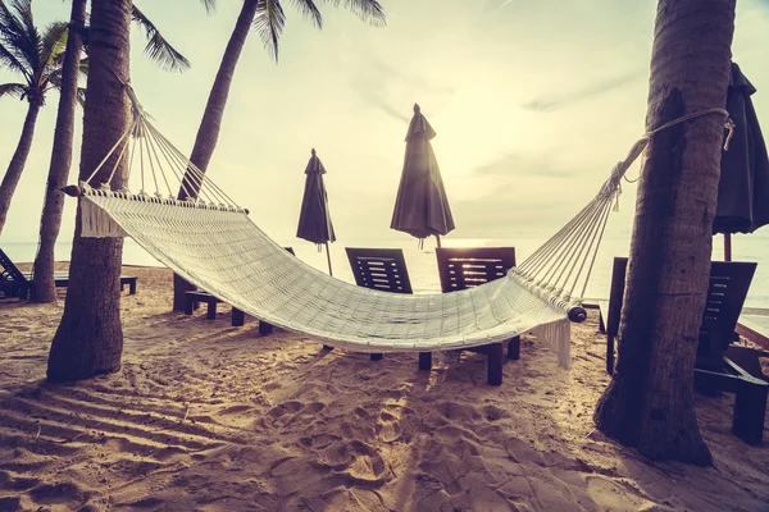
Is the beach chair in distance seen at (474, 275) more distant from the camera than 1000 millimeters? yes
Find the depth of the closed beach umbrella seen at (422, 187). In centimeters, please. 397.8 centimeters.
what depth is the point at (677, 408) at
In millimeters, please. Around 1848 millimeters.
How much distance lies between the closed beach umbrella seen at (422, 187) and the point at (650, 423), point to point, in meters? Approximately 2.702 meters.
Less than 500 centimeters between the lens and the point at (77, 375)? yes
